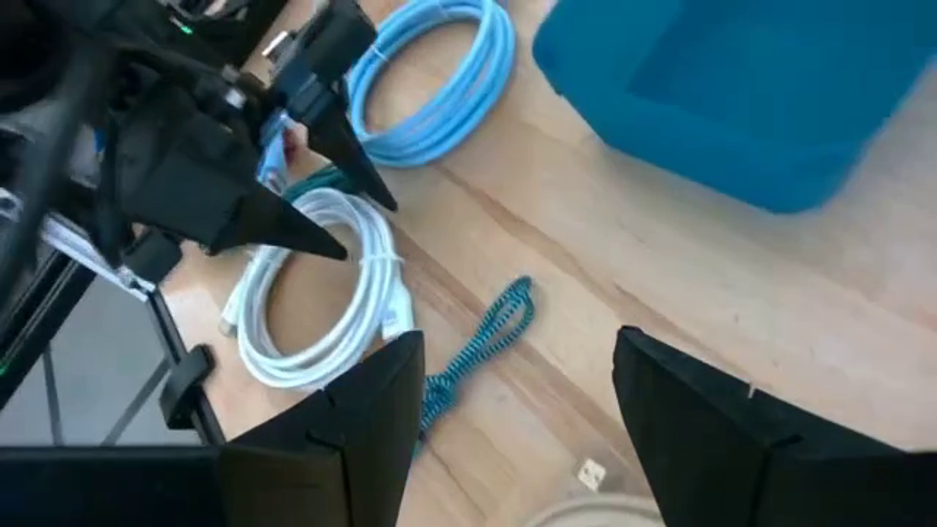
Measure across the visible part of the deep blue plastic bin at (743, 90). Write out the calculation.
Real size ≈ 12.3 cm
Edge pixels: (574, 106), (896, 106)
Size in the image = 896 - 574 = 322 px
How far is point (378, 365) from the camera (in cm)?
8.4
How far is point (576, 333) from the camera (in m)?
0.22
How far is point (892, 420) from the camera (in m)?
0.16
